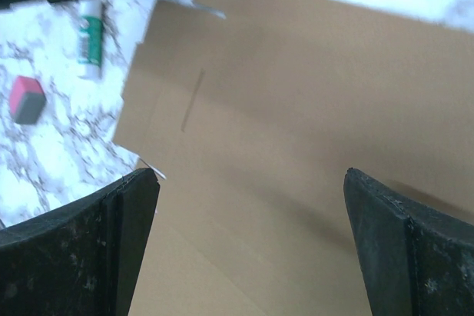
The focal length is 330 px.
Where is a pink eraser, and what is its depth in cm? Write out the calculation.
Location: (27, 96)
Opposite edges: (21, 124), (33, 78)
Apparent span = sqrt((33 - 21)**2 + (124 - 78)**2) = 48 px
Physical span ~ 5.7 cm
Depth = focal length * physical span / apparent span = 330 * 5.7 / 48 = 39.2 cm
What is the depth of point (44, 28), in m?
0.414
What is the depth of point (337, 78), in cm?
19.0
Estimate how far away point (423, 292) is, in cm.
7.6
